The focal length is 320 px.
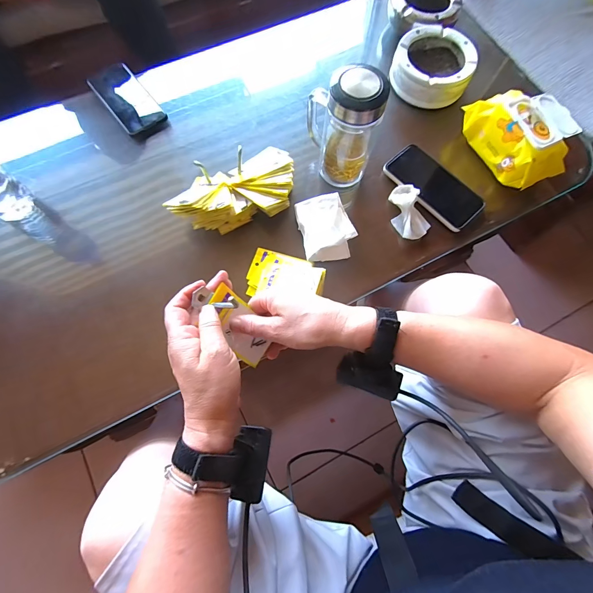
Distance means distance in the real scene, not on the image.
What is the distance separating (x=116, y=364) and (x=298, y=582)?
0.356 m

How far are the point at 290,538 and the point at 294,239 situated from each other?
1.376 feet

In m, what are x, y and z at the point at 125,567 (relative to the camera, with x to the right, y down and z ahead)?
(-0.150, 0.239, 0.279)

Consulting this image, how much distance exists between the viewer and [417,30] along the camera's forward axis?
58.0 centimetres

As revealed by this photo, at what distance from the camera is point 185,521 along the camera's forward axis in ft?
0.847

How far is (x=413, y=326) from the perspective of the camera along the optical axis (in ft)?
1.016

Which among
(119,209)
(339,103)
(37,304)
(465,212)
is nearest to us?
(339,103)

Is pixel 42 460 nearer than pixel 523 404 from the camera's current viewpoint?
No

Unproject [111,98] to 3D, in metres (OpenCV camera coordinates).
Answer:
(-0.333, -0.355, 0.570)

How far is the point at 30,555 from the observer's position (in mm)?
836

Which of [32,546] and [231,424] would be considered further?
[32,546]

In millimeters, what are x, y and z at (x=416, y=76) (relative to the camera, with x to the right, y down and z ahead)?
(209, -384, 553)

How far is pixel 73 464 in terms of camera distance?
946 mm

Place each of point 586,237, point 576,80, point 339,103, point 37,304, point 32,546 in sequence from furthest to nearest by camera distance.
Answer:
point 586,237
point 32,546
point 576,80
point 37,304
point 339,103

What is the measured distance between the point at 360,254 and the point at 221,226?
0.727 feet

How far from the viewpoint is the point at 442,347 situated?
0.301 meters

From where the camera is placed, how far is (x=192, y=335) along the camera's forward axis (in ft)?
1.009

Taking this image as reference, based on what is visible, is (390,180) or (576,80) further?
(576,80)

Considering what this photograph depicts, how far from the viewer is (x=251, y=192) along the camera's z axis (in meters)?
0.496

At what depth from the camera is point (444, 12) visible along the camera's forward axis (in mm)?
590

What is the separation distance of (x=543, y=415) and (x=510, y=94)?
1.734ft

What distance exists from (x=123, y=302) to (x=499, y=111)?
2.148 feet

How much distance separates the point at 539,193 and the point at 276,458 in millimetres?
884
